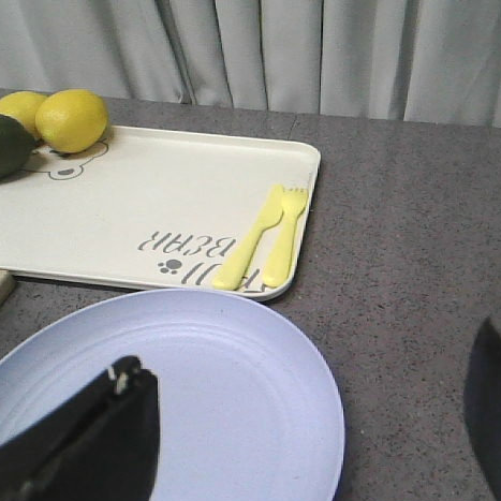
In this wrist-cam shot, is the plate located at (251, 412) on the left or the right side of the fingers?
left
from the fingertips, is the tray located at (146, 209) under 200 millimeters away
Yes or no?
no
Going 250 millimeters along the direction the fingers point: short of the yellow fork located at (294, 201) still? Yes or no?
yes
By how much, and which way, is the yellow fork located at (294, 201) off to the side of the gripper? Give it in mm.
left 9
